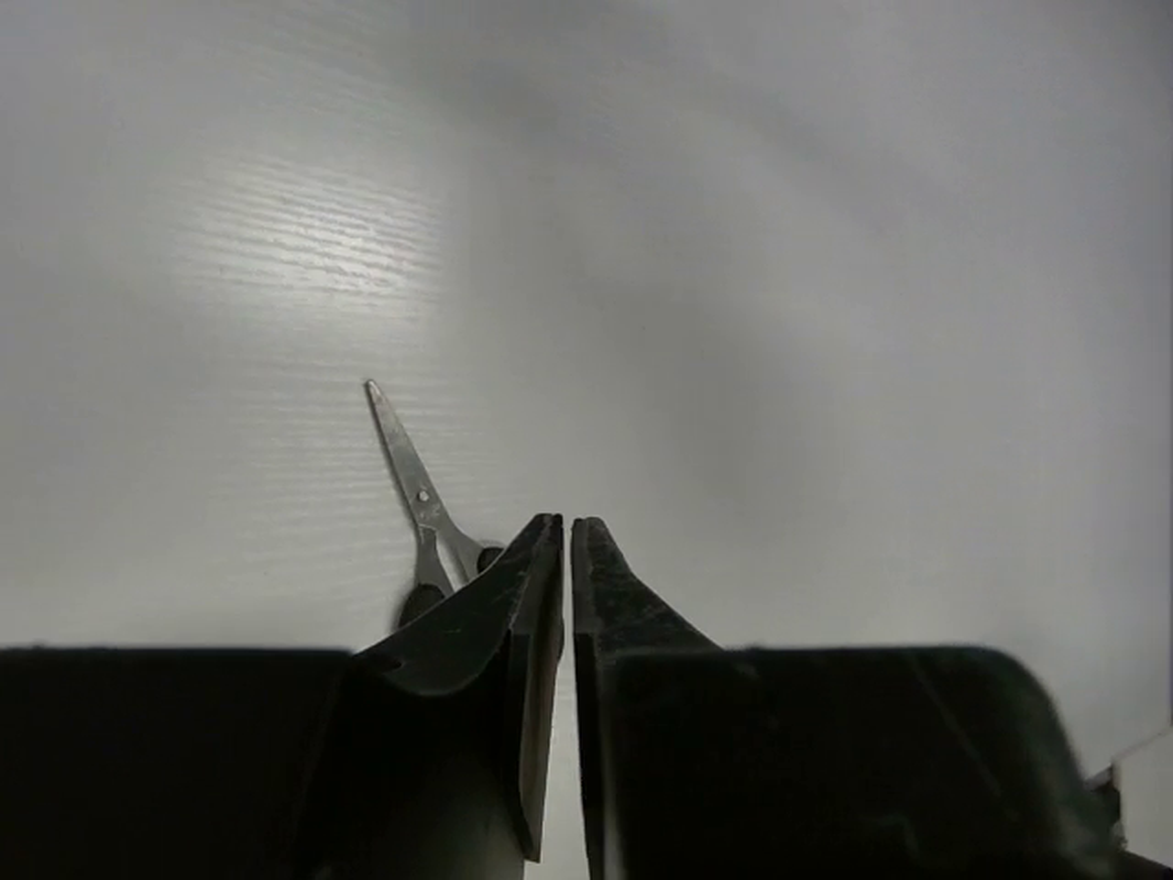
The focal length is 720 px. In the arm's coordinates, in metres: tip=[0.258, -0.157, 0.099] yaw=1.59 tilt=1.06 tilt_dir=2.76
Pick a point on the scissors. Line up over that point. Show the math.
Scissors: pixel (429, 514)
Spot straight below the gripper: (409, 514)
Gap right in the picture ≈ 0.007 m
Gap up in the picture ≈ 0.000 m
Picture right, in the arm's axes = (cos(yaw), sin(yaw)) = (cos(1.59), sin(1.59)) = (-0.019, 1.000)
Picture up, in the arm's axes = (-sin(yaw), cos(yaw)) = (-1.000, -0.019)
Move = gap right × picture right + gap up × picture up = 0.007 × (-0.019, 1.000) + 0.000 × (-1.000, -0.019) = (0.000, 0.007) m
Goal = tip + move = (0.258, -0.157) + (0.000, 0.007) = (0.258, -0.150) m
Distance to move = √(0.000² + 0.007²) = 0.007 m
Already lined up (within 0.02 m)? 0.007 < 0.02, so yes
